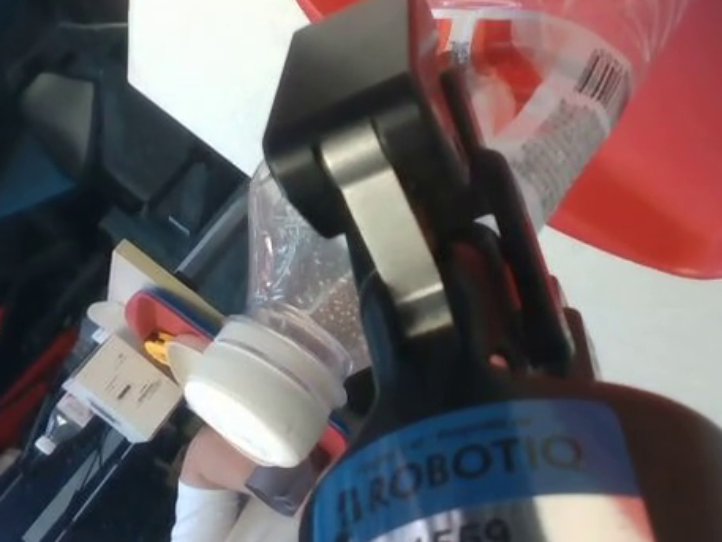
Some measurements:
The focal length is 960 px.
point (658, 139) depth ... 40.1 centimetres
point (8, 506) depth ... 435.5 centimetres
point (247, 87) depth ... 57.9 centimetres
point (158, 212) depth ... 179.1 centimetres
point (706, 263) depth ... 42.7 centimetres
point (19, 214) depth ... 201.1 centimetres
